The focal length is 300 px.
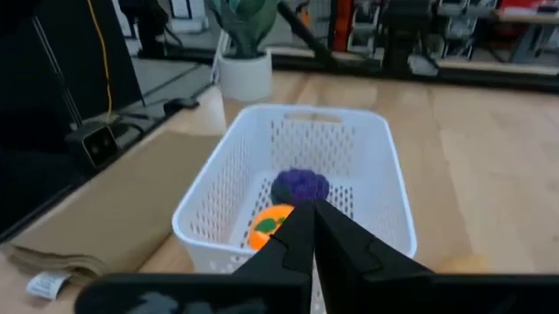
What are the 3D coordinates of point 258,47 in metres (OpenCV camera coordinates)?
(-0.036, -0.192, 0.522)

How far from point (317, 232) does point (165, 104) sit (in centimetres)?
48.3

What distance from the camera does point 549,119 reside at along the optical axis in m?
0.461

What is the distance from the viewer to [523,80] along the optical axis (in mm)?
556

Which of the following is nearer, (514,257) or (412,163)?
(514,257)

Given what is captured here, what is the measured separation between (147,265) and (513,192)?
1.242 ft

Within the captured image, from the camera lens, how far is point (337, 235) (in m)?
0.075

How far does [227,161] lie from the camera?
10.92 inches

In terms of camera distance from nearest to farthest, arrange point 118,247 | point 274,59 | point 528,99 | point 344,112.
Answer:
point 118,247, point 344,112, point 528,99, point 274,59

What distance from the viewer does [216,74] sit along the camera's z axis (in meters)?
0.602

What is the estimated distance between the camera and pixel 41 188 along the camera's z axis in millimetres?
331

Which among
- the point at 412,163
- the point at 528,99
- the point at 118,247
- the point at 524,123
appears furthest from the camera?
the point at 528,99

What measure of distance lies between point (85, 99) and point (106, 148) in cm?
180.4

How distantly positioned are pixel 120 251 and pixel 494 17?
2083mm

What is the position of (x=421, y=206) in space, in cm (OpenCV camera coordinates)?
(14.6, 5.1, 30.4)

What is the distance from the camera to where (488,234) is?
0.272 meters

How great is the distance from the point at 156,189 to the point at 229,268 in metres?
0.174

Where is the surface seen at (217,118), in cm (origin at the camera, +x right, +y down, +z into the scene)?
(-9.7, -6.0, 47.1)

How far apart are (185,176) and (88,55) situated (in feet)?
6.268

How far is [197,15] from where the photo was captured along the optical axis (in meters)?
3.551

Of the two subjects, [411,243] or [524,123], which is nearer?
[411,243]

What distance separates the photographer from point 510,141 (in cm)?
40.8

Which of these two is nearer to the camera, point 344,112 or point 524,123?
point 344,112
